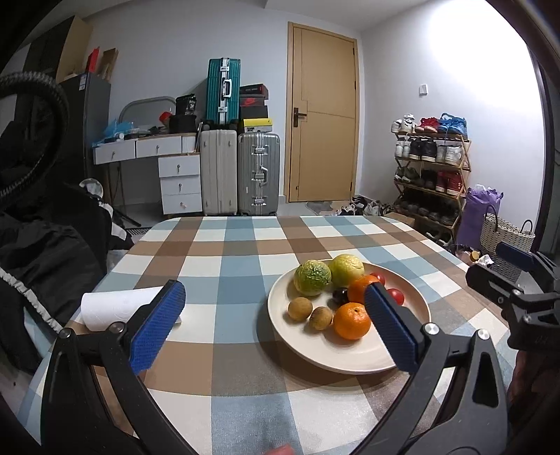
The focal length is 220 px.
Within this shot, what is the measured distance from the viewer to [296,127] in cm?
230.2

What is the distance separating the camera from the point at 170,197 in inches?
65.85

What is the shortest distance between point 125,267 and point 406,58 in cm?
275.9

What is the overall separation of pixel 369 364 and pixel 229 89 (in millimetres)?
1908

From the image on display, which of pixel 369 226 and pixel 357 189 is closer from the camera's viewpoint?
pixel 369 226

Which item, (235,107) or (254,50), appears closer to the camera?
(235,107)

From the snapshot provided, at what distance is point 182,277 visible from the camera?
0.299 metres

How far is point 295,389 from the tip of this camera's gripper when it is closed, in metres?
0.116

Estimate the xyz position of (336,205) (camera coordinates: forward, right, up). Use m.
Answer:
(2.598, 0.774, 0.177)

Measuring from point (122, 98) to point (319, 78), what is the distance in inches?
89.61

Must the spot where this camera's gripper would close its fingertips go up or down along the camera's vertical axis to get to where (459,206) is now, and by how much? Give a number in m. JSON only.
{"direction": "up", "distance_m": 0.129}

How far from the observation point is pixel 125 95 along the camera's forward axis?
160.1cm

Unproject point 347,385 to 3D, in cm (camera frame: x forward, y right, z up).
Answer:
(14.3, 6.6, -15.0)

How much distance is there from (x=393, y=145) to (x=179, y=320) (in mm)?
2539

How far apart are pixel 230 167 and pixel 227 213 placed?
1.311 feet

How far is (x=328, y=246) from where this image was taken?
16.79 inches

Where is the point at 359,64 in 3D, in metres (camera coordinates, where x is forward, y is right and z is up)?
(2.212, 1.168, 2.112)

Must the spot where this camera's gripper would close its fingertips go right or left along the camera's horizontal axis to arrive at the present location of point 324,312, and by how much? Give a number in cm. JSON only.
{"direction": "right", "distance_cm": 5.3}

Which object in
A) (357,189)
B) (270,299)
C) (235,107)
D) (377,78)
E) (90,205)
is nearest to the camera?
(270,299)

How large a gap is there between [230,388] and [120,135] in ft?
6.669

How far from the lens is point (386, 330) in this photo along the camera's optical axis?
81mm

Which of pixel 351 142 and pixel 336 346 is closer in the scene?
pixel 336 346

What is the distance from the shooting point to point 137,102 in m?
1.623

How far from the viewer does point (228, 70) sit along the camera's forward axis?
1479 mm

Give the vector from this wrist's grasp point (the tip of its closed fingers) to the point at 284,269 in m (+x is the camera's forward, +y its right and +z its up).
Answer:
(0.210, 0.017, -0.045)

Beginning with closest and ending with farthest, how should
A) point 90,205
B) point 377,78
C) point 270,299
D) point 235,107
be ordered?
point 270,299, point 90,205, point 235,107, point 377,78

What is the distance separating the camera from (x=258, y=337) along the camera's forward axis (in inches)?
8.07
